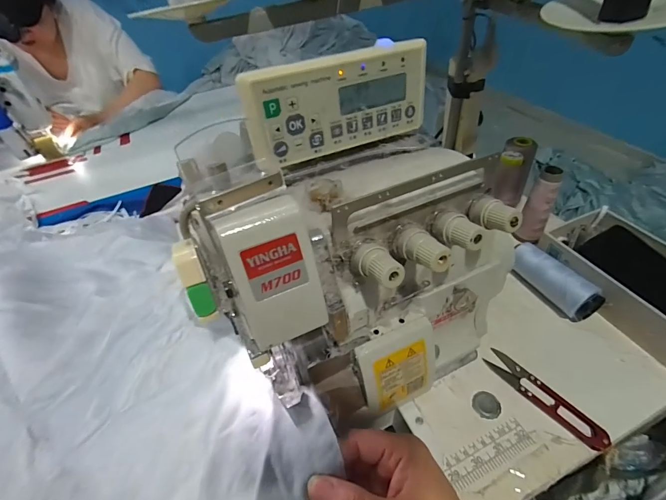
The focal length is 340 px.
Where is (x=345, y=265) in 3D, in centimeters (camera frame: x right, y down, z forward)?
(0.9, 1.1, 23.8)

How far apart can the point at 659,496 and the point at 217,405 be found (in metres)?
0.742

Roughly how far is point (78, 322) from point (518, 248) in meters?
0.547

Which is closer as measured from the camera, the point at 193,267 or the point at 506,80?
the point at 193,267

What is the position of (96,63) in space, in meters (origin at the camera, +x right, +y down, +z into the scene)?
(-0.732, -0.579, 1.068)

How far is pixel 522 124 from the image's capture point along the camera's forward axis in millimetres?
2070

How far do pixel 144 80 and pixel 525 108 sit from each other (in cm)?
197.7

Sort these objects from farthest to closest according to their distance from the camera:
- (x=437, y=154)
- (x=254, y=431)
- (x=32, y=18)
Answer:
1. (x=32, y=18)
2. (x=437, y=154)
3. (x=254, y=431)

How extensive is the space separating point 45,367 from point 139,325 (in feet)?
0.436

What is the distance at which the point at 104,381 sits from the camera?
0.286m

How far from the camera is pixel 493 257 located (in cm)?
31.0

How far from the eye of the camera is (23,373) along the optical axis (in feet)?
1.104

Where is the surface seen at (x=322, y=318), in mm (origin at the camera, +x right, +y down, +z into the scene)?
(-7, 44, 223)

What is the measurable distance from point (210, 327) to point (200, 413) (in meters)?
0.069

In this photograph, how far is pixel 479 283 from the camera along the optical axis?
313 millimetres

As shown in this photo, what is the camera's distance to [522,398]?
34.5 centimetres

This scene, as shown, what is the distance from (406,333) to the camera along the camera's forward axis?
0.950 feet

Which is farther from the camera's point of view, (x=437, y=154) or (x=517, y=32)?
(x=517, y=32)

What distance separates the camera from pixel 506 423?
333mm

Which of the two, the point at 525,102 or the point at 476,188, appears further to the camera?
the point at 525,102

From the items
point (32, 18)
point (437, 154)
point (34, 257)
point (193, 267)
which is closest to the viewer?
point (193, 267)

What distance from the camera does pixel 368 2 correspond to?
1.372 feet

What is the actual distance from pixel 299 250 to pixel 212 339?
14.1 cm
